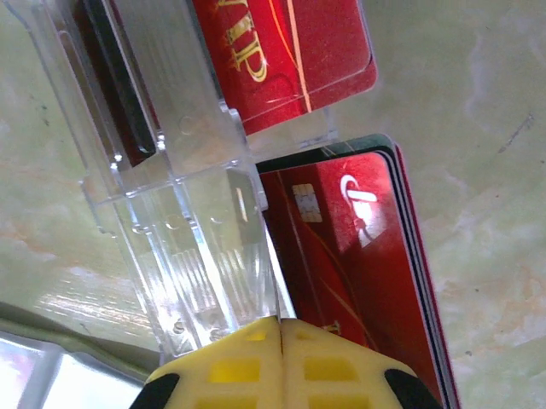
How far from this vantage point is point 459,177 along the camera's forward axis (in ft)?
0.611

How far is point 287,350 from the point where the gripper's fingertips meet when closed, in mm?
22

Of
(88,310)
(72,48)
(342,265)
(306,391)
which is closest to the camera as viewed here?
(306,391)

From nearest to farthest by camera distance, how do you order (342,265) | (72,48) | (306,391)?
(306,391) < (342,265) < (72,48)

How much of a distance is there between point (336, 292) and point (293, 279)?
19mm

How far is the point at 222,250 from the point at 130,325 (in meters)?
0.071

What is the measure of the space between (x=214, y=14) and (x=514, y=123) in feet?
0.577

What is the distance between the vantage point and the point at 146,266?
0.183 metres

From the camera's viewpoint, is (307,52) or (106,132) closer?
(307,52)

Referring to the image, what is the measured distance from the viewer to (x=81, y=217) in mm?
176

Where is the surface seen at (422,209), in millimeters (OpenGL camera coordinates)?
(84, -2, -188)

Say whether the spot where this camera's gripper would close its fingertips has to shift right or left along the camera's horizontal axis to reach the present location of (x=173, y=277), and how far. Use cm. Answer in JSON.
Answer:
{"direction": "left", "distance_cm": 5.8}

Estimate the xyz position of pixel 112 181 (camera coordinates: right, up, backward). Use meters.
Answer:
(-0.086, 0.012, -0.174)

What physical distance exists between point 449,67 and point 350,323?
0.152 meters

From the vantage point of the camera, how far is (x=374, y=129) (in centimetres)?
17.9

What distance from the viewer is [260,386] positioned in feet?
0.198

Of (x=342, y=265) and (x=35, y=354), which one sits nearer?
(x=342, y=265)

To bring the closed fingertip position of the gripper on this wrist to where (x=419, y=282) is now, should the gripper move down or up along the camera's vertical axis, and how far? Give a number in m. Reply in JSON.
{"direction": "up", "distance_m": 0.020}

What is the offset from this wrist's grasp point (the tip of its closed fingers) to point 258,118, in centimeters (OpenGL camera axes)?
(-0.6, 6.1, -0.2)

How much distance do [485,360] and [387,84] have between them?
0.593ft

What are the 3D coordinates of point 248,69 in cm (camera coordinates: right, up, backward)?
(-0.7, 3.7, -9.1)

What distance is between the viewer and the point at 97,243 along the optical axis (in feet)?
0.588

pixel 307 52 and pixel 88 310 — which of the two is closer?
pixel 307 52

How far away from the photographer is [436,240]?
0.192 m

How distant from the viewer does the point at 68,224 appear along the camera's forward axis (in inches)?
6.95

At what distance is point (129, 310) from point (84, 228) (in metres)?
0.052

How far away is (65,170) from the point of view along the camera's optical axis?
0.563 ft
